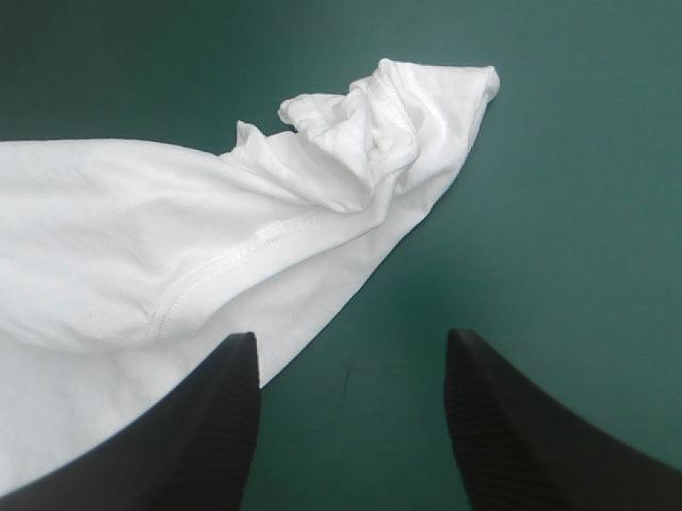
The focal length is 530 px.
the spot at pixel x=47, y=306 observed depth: 30.7 cm
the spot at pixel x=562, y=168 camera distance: 29.1 cm
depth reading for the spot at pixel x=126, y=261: 30.6 cm
